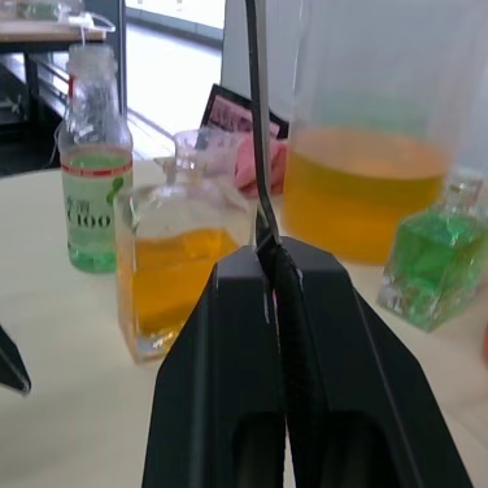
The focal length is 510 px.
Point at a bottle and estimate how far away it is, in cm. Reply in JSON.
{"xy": [95, 136], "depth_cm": 43.3}
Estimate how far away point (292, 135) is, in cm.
55.1
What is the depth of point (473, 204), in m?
0.433
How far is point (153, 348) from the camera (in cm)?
38.1
